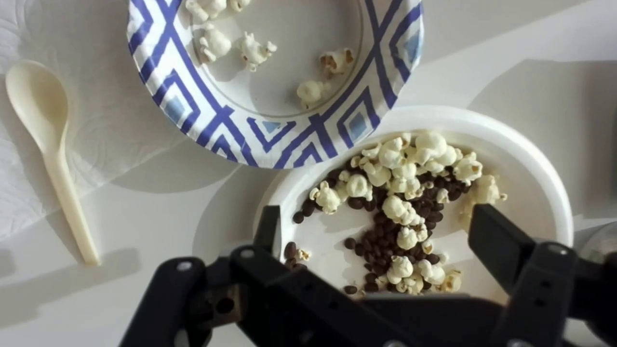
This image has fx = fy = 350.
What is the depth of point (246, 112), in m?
0.219
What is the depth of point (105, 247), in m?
0.260
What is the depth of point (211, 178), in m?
0.241
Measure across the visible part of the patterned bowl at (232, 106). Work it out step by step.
Real size ~ 13.5 cm
Opposite edges: (144, 84), (403, 84)
Size in pixels = 403 - 144 = 259 px
